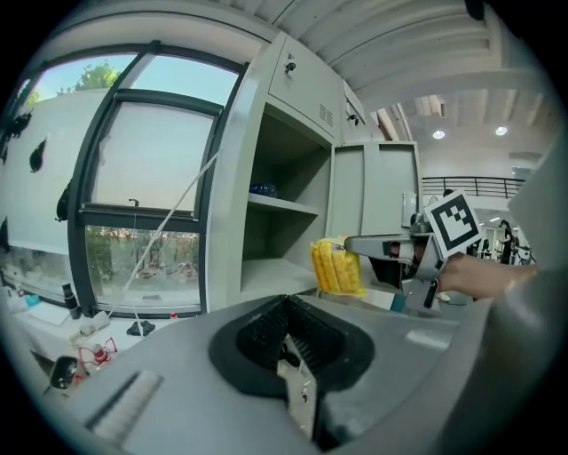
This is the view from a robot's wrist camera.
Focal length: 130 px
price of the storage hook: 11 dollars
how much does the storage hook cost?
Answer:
the storage hook costs 11 dollars.
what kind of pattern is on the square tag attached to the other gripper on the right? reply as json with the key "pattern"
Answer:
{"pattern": "black and white blocky marker"}
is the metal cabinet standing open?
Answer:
yes, it's open
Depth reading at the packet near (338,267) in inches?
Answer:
Around 8.6 inches.
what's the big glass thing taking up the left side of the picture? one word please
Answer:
window
